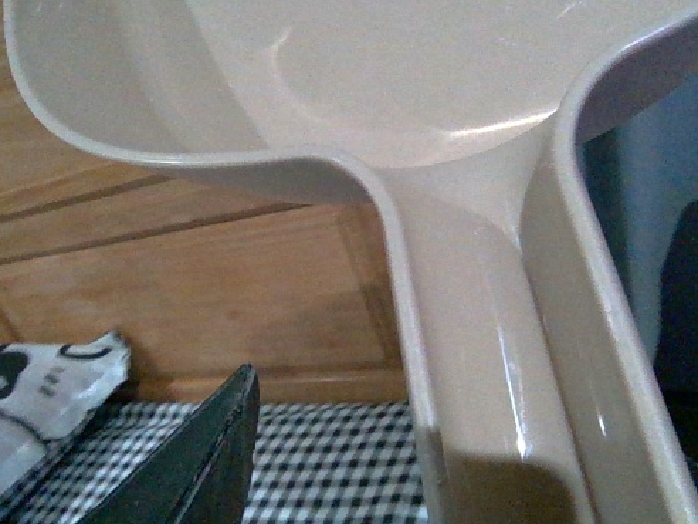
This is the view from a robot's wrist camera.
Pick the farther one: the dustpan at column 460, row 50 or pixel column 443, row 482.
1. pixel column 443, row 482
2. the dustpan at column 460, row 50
2
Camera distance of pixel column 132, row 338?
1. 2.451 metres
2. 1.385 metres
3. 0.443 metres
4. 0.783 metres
4
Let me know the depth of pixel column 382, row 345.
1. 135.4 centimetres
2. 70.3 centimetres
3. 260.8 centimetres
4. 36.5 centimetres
2
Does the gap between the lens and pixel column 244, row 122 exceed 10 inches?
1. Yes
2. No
2
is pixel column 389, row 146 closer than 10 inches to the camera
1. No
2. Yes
2
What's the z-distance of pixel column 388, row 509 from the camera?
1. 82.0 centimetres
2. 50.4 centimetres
2
